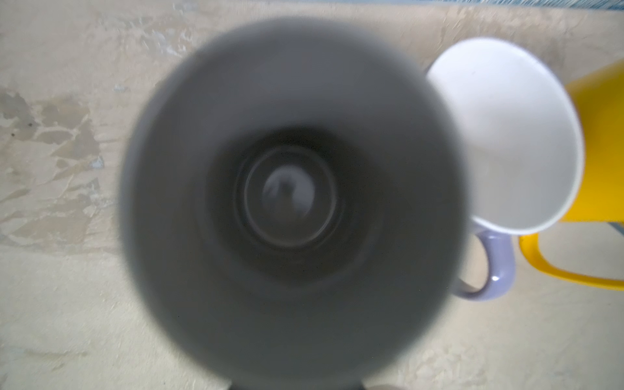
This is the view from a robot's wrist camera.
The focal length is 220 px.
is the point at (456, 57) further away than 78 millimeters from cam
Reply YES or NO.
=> YES
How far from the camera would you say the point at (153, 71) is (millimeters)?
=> 167 millimeters
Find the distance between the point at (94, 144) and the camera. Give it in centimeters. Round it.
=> 15 centimeters
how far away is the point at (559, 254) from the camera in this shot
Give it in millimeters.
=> 198 millimeters
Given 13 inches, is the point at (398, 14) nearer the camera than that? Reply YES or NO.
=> YES
